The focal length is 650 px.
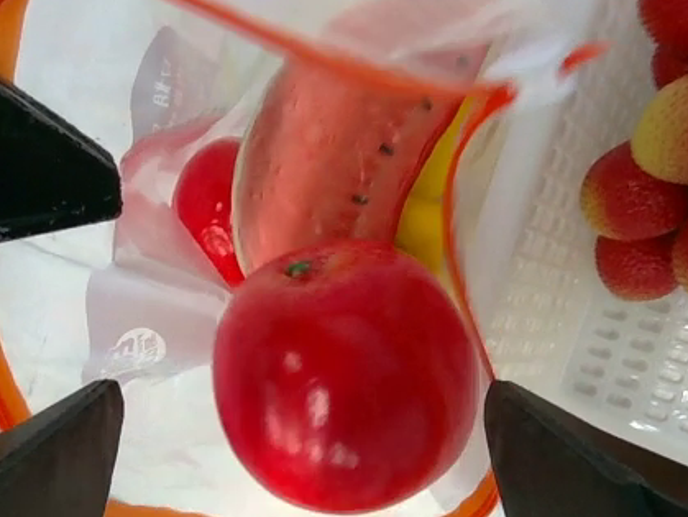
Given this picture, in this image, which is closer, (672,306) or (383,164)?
(383,164)

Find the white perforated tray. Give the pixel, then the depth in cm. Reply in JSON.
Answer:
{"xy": [664, 389], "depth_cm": 29.5}

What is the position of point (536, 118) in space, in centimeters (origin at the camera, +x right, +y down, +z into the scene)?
(6.5, -4.7, 22.7)

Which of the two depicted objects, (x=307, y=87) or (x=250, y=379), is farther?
(x=307, y=87)

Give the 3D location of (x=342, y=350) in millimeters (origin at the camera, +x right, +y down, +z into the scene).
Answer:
(0, 21, 148)

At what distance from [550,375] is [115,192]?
0.24 meters

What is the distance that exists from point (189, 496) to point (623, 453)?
1.143 ft

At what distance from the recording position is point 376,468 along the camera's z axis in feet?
0.48

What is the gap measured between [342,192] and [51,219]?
10.4cm

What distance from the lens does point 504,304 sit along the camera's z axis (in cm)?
24.1

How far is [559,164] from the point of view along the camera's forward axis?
242 mm

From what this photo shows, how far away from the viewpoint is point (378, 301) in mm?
156

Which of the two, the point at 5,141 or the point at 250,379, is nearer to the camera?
the point at 5,141

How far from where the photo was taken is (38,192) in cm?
13.3

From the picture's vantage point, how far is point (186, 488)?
0.39 meters

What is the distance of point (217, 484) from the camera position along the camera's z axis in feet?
1.26

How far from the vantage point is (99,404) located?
128mm

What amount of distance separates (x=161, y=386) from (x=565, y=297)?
0.25 metres
